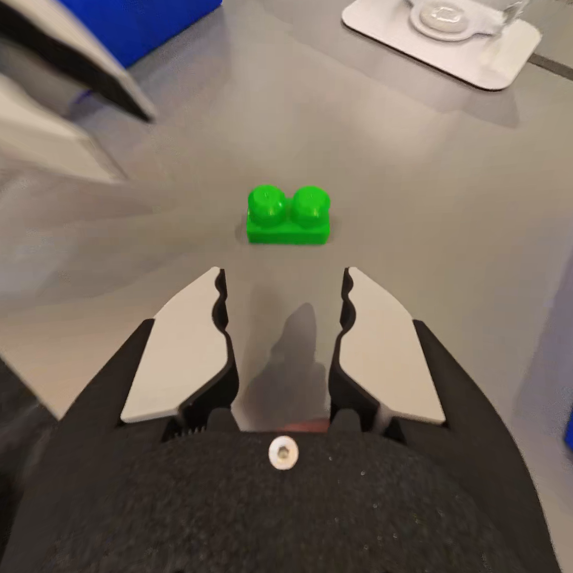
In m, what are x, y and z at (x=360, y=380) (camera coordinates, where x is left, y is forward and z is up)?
(-0.021, 0.068, -0.027)

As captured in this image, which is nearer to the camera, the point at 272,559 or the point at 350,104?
the point at 272,559

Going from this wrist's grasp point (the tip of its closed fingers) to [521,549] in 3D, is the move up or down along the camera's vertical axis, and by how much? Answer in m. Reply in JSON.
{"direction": "down", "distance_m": 0.055}

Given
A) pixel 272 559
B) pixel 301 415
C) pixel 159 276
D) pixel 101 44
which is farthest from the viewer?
pixel 101 44

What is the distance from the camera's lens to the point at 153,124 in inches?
9.39

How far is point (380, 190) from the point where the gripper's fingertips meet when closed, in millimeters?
142

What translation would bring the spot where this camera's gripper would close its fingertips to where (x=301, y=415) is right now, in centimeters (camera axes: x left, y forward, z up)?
(-1.1, 1.3, -9.3)

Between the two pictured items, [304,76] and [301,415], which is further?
[304,76]

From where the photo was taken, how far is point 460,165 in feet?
0.773

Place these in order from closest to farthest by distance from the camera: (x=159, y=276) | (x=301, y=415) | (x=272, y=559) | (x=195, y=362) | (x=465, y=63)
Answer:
(x=272, y=559) → (x=195, y=362) → (x=301, y=415) → (x=159, y=276) → (x=465, y=63)

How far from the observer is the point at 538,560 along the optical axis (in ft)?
0.131

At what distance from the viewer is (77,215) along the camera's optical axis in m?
0.200

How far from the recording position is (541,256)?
204 millimetres

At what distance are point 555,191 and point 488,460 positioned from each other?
0.304m

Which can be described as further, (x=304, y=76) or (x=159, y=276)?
(x=304, y=76)

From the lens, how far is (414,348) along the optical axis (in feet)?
0.256

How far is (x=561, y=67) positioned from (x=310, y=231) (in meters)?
0.410

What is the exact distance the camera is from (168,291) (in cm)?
18.1

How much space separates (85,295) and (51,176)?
0.408ft

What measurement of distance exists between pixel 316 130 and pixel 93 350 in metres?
0.272

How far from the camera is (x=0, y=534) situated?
182 mm

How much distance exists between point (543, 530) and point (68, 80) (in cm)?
23.4

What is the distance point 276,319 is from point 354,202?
0.127 metres

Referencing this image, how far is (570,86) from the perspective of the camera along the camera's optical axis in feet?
0.934

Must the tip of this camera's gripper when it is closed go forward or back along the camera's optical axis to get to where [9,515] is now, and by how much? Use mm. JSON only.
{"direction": "forward", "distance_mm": 47}

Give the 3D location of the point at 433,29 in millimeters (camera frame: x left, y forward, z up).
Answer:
(-184, 301, 322)

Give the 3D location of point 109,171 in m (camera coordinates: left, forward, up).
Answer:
(0.075, 0.102, 0.049)
